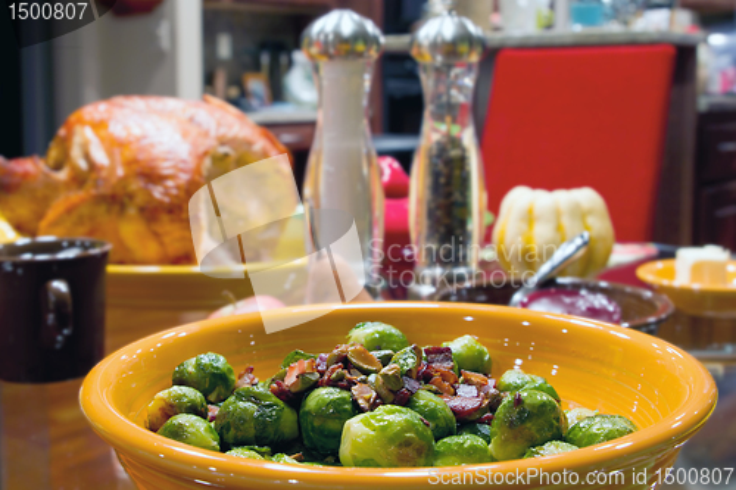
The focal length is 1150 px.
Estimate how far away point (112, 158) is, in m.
1.143
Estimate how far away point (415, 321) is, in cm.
83.7
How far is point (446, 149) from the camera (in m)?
1.146
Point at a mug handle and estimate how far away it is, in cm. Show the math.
Position in the image: (56, 314)
Edges: (56, 349), (58, 280)
Apparent size = √((58 − 56)² + (349 − 280)²) = 69 px
Real size ≈ 5.6 cm
Distance from the camera = focal length × real size / apparent size = 1150 × 5.6 / 69 = 93.3 cm
